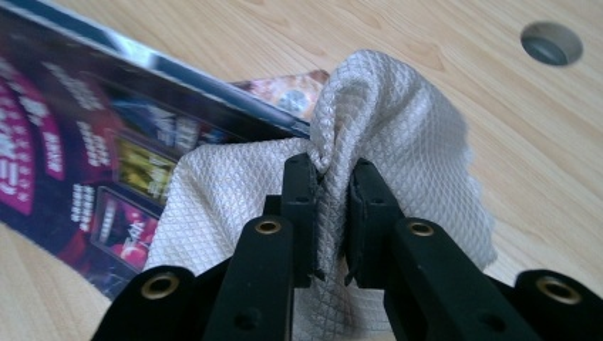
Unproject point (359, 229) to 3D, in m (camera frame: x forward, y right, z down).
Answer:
(0.081, 0.015, 0.015)

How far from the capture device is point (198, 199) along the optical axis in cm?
12.6

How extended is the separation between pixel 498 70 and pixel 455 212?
19.4 centimetres

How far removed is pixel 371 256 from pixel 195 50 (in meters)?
0.257

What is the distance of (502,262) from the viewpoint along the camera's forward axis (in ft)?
0.653

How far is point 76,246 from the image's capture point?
0.659 feet

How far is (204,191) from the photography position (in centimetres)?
12.5

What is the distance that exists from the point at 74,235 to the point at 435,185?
21.9 centimetres

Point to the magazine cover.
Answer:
[63,142]

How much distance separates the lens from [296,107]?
247 millimetres

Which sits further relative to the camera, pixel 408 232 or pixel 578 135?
pixel 578 135

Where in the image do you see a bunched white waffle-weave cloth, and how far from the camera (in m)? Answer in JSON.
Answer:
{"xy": [398, 128], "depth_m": 0.121}

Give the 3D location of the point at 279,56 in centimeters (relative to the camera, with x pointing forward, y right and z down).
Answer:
(26.7, -1.8, -9.9)

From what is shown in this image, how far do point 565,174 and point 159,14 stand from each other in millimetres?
362

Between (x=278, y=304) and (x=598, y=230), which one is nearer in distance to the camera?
(x=278, y=304)

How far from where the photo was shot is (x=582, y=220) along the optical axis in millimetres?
207

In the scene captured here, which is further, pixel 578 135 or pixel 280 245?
pixel 578 135

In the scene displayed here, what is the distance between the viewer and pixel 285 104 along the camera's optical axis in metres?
0.248

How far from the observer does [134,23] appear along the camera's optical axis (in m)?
0.287
